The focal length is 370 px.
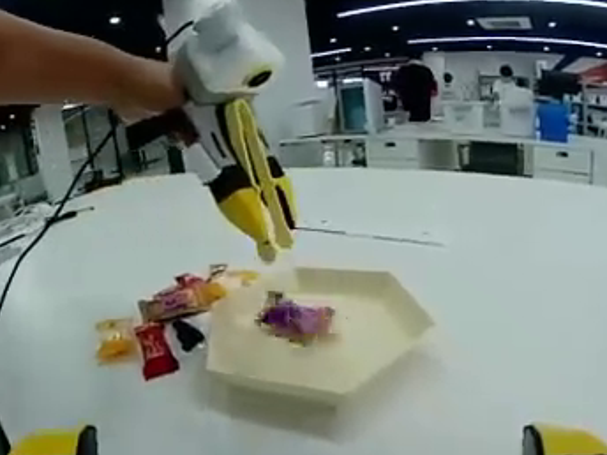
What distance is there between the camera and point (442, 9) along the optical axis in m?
4.976

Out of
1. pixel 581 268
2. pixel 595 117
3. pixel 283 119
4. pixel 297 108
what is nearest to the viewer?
pixel 581 268

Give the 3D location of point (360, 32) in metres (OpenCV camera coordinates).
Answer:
(0.955, -3.389, 5.742)

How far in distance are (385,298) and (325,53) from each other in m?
6.308

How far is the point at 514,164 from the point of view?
2920 millimetres

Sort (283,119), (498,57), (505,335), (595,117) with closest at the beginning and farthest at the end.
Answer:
(505,335), (283,119), (595,117), (498,57)

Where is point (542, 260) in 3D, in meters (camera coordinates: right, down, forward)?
(0.339, 0.038, 0.449)

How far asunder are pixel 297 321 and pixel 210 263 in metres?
0.270

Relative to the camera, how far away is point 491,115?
2230mm

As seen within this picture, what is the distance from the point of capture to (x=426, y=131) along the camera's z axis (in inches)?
99.79

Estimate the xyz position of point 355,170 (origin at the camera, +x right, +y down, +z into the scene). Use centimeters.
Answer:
(17.3, -19.4, 123.5)

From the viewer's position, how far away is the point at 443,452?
0.202 m

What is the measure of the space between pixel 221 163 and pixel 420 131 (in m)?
2.558

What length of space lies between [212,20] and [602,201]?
2.959 feet

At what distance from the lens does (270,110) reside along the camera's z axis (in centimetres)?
321.1

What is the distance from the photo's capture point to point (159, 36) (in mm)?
4528

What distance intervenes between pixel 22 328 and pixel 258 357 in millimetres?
402

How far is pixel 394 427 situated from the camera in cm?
23.3

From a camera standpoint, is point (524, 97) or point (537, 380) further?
point (524, 97)

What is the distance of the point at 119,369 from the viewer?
1.092ft

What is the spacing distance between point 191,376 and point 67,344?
20.5cm

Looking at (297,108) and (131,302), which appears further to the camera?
(297,108)

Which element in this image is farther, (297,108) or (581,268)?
(297,108)
